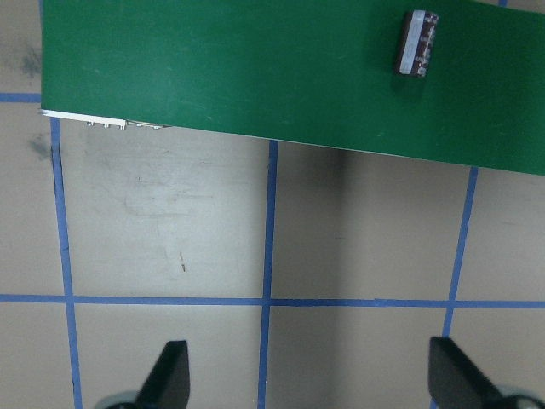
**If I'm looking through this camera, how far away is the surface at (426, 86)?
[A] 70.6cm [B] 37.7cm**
B

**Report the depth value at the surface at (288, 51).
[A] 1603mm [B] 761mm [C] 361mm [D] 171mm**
C

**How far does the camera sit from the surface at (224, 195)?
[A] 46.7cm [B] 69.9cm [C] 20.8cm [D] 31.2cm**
A

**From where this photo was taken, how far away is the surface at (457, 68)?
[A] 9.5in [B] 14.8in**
B

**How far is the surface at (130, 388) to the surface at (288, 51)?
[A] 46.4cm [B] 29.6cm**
A

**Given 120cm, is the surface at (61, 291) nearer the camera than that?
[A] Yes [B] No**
A

